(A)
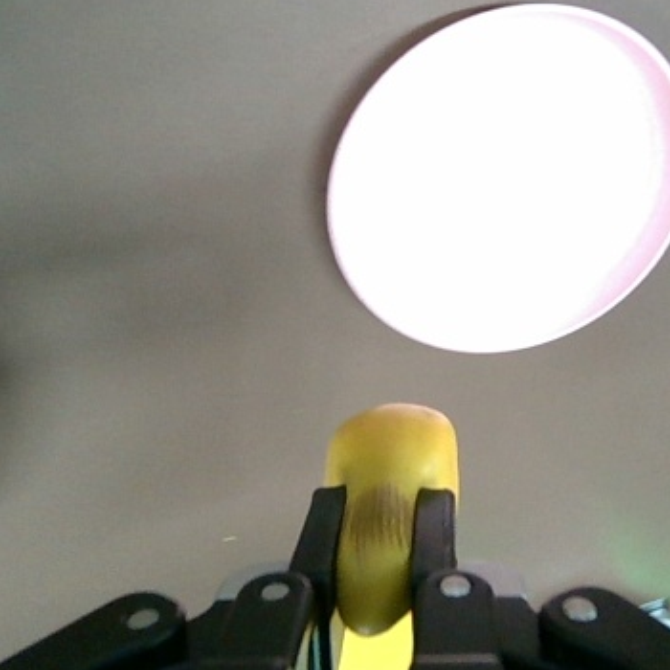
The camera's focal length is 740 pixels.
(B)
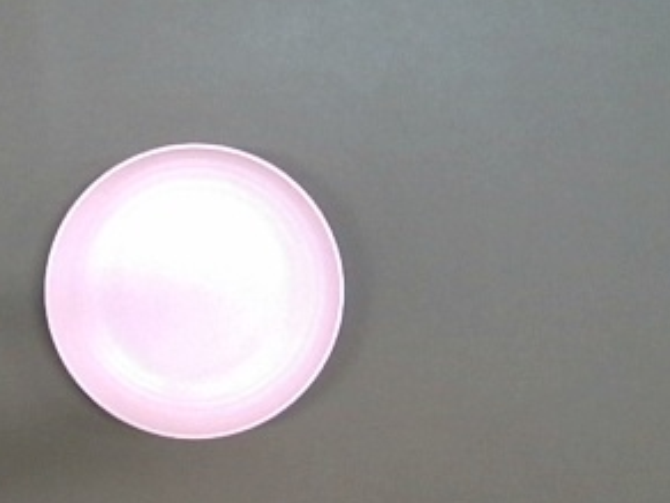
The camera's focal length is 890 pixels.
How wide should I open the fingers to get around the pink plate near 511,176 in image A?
Measured across, the pink plate near 511,176 in image A comes to 0.198 m.
